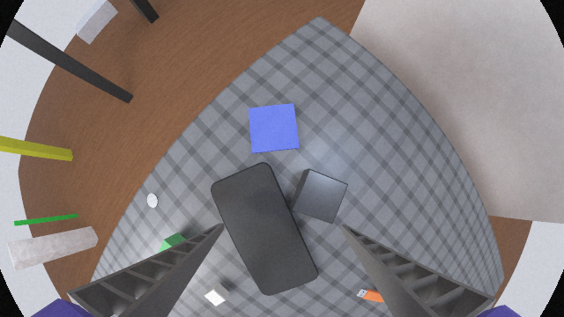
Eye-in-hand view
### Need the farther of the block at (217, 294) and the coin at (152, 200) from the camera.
coin

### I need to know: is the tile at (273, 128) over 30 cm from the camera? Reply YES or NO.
NO

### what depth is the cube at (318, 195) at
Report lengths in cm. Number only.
16.8

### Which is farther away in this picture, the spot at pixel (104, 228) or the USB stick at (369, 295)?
spot at pixel (104, 228)

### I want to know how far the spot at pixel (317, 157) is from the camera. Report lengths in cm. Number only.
21.3

